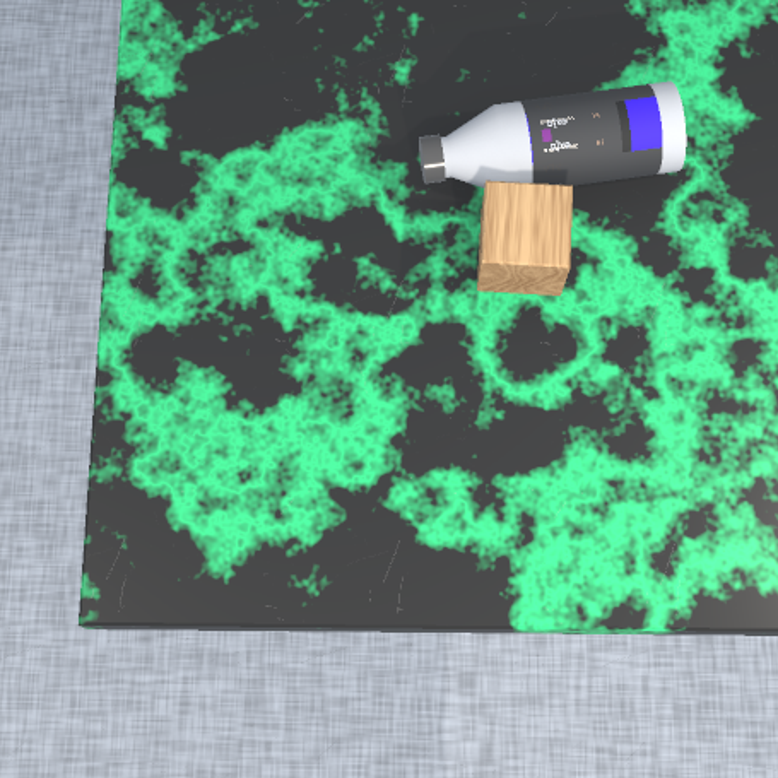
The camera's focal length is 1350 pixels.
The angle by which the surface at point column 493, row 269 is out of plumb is 2 deg.
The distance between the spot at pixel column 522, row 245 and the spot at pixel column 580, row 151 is 3 in.
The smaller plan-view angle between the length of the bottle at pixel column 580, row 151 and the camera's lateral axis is 8 deg.
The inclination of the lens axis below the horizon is 75 deg.
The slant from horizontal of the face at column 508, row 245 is 0 deg.
